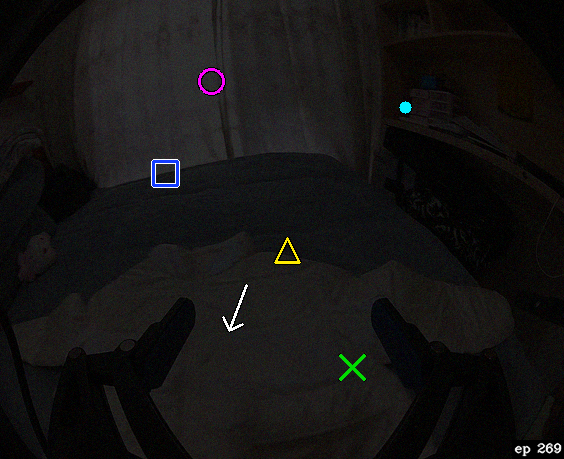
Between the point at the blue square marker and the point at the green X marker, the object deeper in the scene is the point at the blue square marker.
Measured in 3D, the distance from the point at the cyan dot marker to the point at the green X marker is 1.25 metres.
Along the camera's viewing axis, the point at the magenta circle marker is 0.92 metres out.
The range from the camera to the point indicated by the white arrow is 0.32 metres.
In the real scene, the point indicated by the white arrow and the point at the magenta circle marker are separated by 1.21 metres, point to point.
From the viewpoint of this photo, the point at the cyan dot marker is 0.89 metres away.
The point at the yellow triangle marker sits 0.52 metres from the camera.
